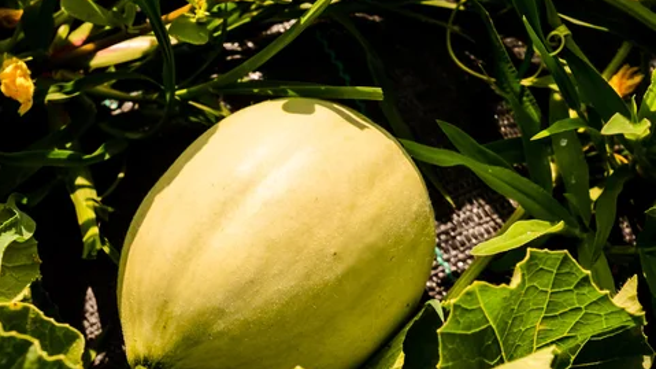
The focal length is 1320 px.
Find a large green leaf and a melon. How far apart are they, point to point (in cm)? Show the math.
Large green leaf: pixel (526, 316), depth ≈ 76.7 cm
Melon: pixel (274, 254), depth ≈ 75.8 cm
Gap in the image plane ≈ 15.1 cm
Depth gap = 76.7 - 75.8 = 0.9 cm
Straight-line distance = √(gap in the image plane² + depth gap²) = √(15.1² + 0.9²) = 15.1 cm
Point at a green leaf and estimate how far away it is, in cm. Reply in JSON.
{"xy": [28, 154], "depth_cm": 84.2}
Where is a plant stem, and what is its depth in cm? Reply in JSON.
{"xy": [147, 26], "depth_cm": 87.4}
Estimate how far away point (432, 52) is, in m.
1.015
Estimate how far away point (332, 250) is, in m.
0.762
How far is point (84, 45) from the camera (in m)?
0.899
